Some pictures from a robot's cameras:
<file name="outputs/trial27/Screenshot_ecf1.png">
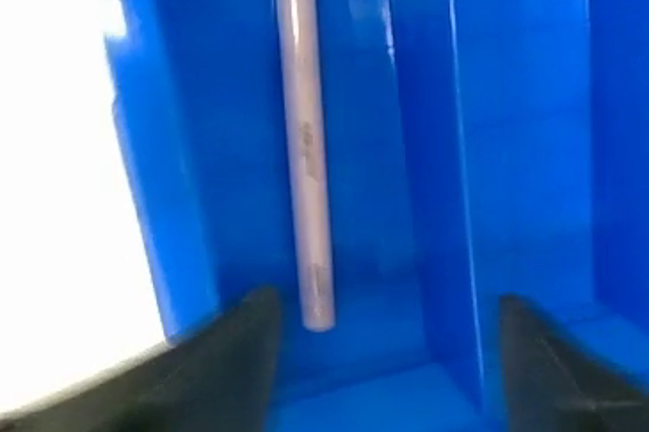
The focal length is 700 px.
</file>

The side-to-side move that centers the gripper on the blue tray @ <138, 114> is 2 in left.
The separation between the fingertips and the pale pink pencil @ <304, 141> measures 4 in.
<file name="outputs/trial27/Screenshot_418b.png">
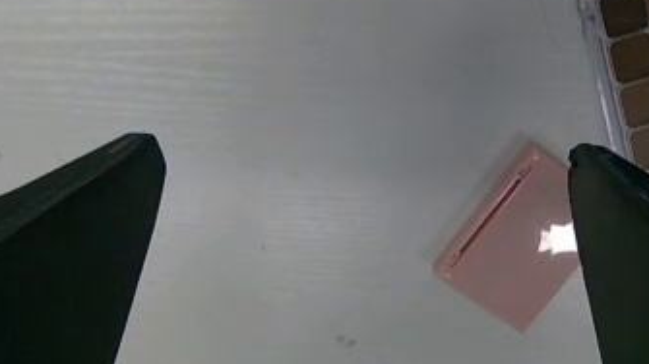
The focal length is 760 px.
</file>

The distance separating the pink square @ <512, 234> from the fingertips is 8 in.
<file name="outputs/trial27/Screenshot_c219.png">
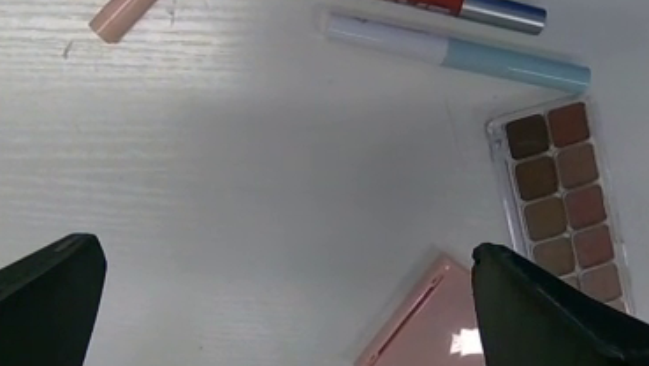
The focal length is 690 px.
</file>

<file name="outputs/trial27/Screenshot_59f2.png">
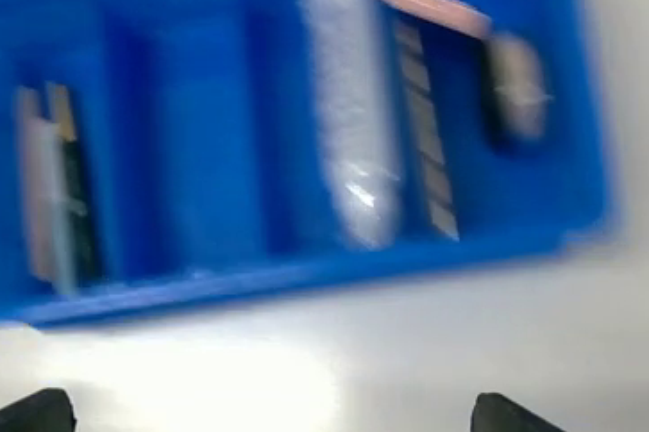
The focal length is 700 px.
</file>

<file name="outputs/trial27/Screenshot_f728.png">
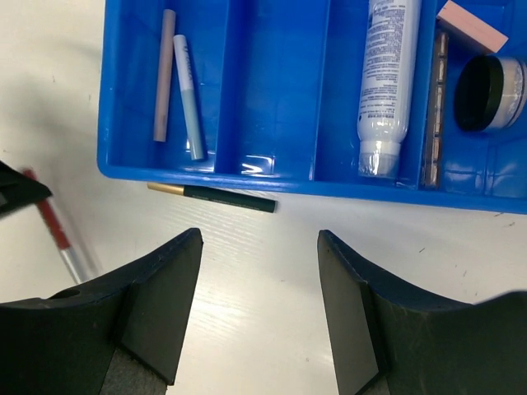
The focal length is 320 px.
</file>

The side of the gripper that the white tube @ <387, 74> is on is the right.
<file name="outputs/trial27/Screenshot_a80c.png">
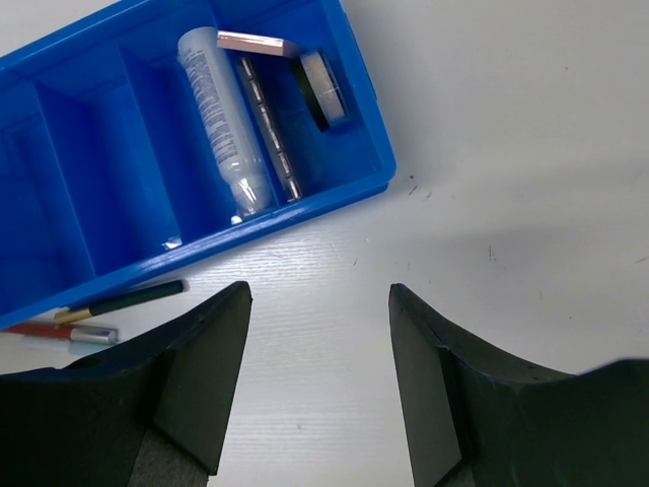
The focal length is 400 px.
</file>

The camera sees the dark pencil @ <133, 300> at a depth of 15 in.
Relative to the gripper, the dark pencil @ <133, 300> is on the left.
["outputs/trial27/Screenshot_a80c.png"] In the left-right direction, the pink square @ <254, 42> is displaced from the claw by 2 in left.
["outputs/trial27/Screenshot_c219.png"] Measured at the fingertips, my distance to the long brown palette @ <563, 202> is 9 in.
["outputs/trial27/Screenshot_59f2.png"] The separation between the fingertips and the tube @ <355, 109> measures 11 in.
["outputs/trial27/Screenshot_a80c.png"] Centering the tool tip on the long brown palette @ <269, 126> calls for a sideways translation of 2 in left.
